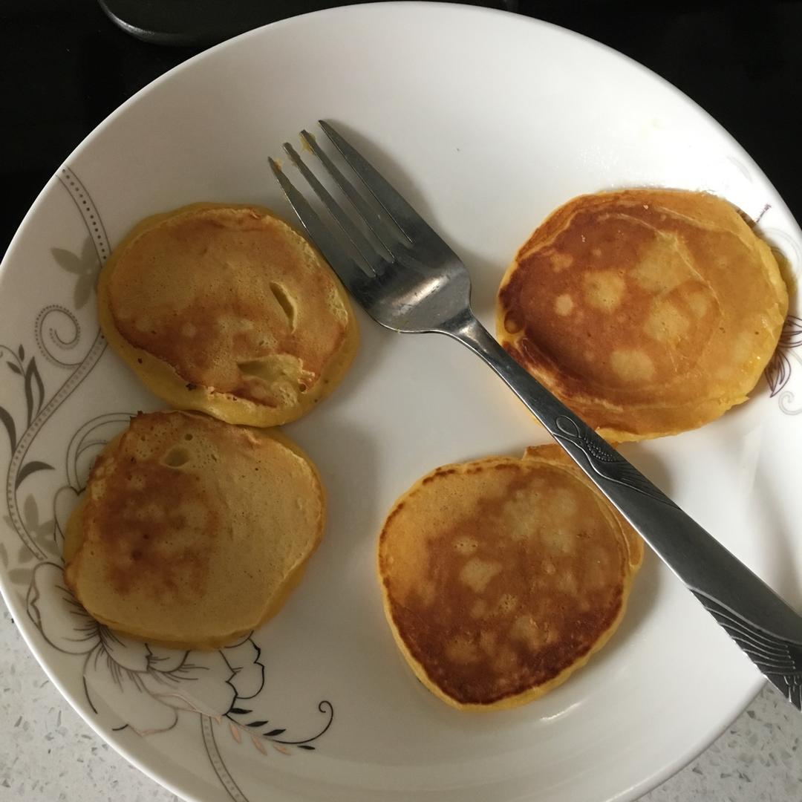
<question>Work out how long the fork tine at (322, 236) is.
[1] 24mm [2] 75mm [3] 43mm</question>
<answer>3</answer>
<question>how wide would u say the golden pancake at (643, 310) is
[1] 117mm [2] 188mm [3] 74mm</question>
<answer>3</answer>
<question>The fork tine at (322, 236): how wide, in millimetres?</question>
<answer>5mm.</answer>
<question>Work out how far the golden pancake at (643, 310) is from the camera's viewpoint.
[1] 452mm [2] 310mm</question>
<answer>2</answer>
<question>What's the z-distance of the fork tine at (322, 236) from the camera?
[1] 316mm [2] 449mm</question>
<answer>1</answer>
